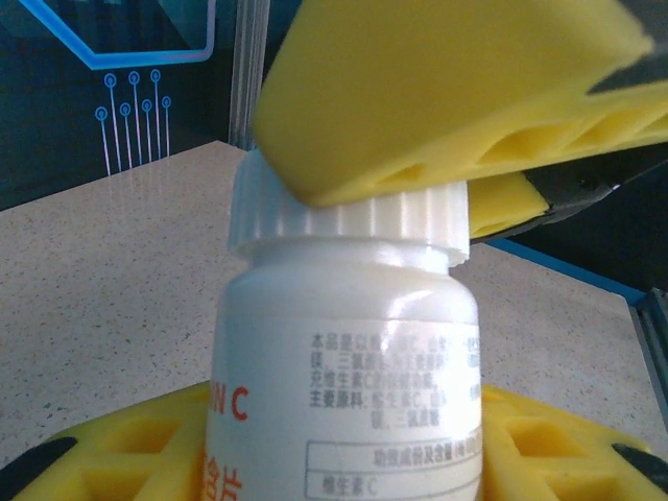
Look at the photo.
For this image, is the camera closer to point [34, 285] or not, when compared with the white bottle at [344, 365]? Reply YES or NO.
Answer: NO
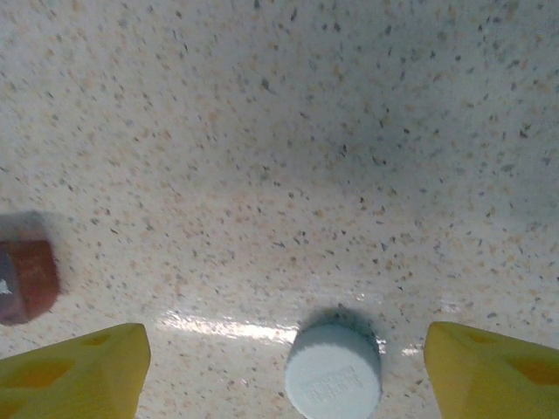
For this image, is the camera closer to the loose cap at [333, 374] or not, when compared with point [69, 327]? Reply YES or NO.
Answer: YES
